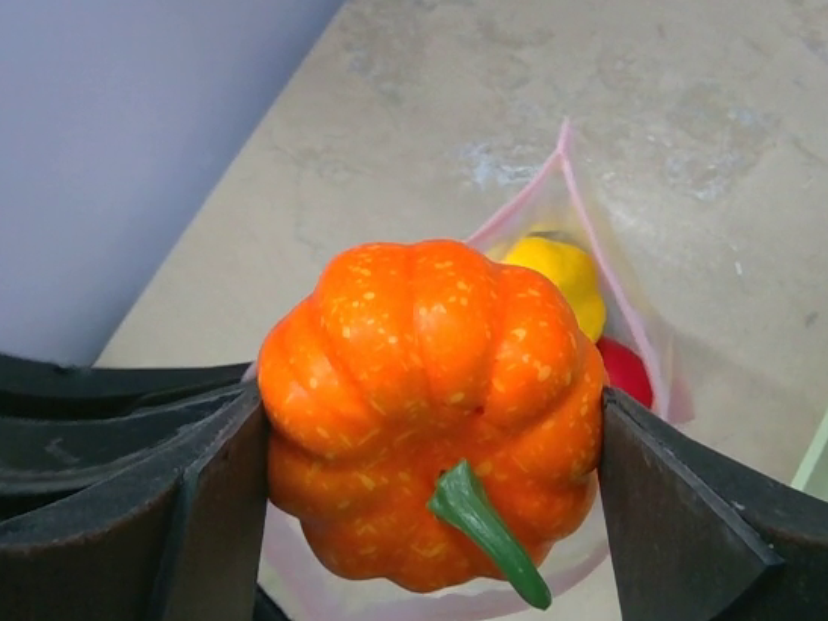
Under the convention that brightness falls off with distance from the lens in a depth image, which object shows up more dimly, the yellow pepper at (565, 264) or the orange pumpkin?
the yellow pepper
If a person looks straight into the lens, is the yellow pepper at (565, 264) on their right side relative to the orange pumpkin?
no
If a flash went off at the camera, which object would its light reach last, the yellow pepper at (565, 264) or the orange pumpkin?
the yellow pepper
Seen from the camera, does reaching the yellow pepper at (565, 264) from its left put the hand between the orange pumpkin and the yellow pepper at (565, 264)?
yes
